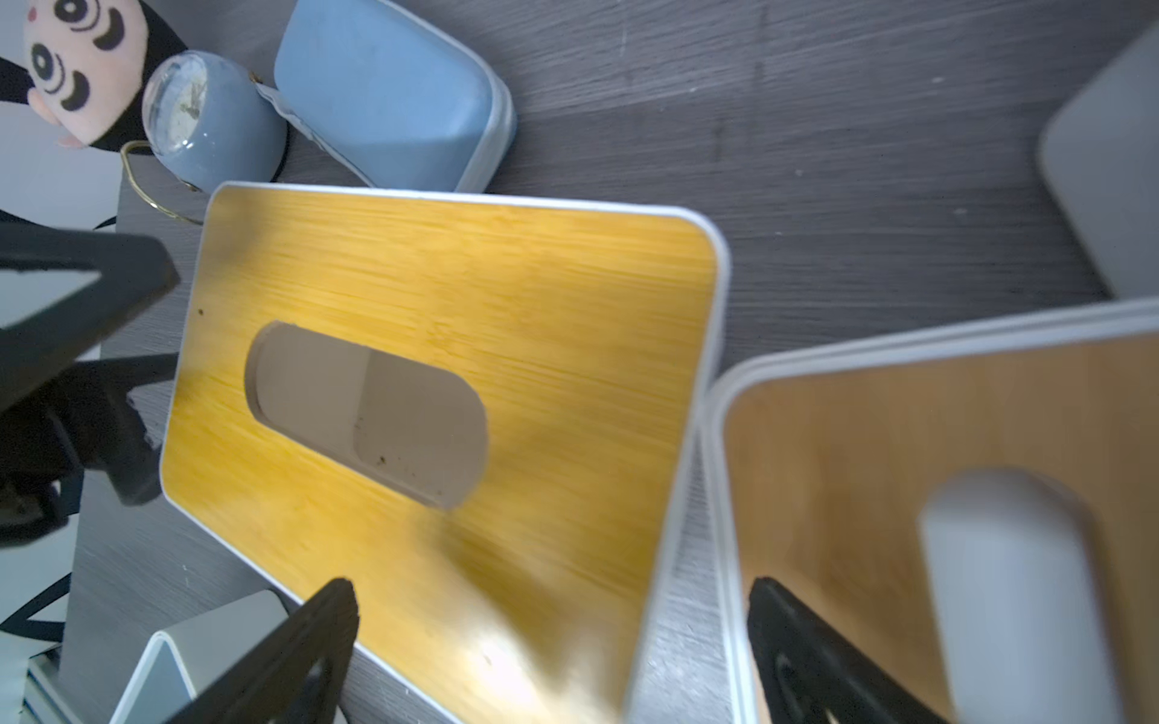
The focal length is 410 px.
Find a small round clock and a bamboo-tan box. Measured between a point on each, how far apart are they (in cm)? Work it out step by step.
Small round clock: pixel (201, 119), depth ≈ 26.5 cm
Bamboo-tan box: pixel (879, 439), depth ≈ 9.9 cm
Difference across the image ≈ 35.3 cm
Depth difference = 26.5 − 9.9 = 16.6 cm
Distance = √(difference across the image² + depth difference²) = √(35.3² + 16.6²) = 39.0 cm
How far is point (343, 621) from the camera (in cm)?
8.8
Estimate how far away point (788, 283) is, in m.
0.163
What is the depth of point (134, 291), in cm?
11.3
